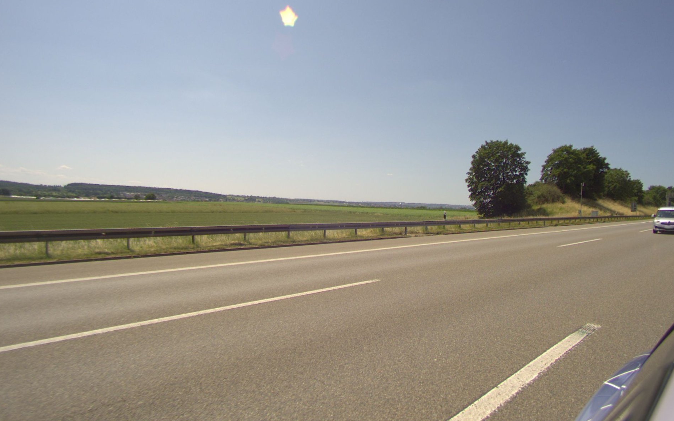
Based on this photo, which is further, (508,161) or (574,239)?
(508,161)

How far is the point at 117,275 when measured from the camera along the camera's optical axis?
7.66 meters

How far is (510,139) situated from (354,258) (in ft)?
195

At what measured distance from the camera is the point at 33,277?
7.28m

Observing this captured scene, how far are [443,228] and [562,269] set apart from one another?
45.1 feet

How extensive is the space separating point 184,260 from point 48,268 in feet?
9.97

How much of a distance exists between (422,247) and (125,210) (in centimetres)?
5976

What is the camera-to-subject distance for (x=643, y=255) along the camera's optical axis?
469 inches

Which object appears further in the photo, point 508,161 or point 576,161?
point 576,161

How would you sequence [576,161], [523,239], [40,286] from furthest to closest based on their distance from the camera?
1. [576,161]
2. [523,239]
3. [40,286]

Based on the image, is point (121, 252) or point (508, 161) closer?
point (121, 252)

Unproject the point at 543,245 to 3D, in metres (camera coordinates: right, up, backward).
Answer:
(8.53, -1.40, -14.77)

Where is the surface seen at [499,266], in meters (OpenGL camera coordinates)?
(4.21, -1.40, -9.28)

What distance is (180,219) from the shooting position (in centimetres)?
4688

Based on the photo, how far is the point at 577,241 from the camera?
55.4ft

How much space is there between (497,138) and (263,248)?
5732 centimetres

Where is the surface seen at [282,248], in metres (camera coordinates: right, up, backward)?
(-2.00, -1.35, -12.97)

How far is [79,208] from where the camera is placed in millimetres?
58207

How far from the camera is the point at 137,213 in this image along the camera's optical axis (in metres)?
57.3

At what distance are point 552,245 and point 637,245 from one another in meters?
3.74

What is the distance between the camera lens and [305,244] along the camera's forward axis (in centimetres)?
1445

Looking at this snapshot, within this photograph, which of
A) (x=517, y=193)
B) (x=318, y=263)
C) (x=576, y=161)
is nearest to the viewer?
(x=318, y=263)

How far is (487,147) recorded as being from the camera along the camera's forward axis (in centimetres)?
6132
